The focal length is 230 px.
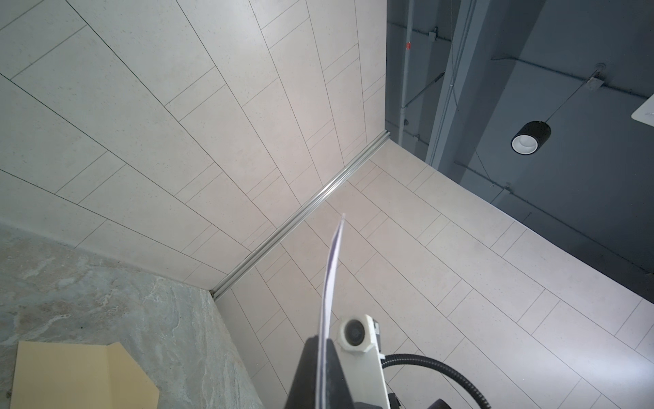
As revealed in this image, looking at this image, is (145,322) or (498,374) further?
(498,374)

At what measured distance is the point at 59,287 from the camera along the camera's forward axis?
1.298ft

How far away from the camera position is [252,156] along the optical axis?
66.4 centimetres

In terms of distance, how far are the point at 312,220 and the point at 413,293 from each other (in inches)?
17.41

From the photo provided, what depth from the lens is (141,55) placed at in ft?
1.32

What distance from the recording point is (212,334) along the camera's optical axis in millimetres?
678

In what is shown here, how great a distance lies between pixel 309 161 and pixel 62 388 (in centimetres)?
72.5

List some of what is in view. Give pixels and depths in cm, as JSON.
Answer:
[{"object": "envelope", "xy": [70, 375], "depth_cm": 32.2}]

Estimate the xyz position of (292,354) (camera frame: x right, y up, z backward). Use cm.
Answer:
(-7.5, -41.6, -74.4)

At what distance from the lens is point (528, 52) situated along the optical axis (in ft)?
6.57

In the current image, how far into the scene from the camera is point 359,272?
31.55 inches

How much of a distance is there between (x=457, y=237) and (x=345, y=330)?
0.70 metres

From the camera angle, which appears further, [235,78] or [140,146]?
[235,78]

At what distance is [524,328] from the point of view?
2.062 ft

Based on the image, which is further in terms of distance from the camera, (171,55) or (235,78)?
(235,78)

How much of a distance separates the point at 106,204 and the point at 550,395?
1.13m

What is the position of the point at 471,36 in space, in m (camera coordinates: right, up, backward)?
(1.281, 1.386, -1.871)

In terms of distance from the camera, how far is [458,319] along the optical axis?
0.67 metres
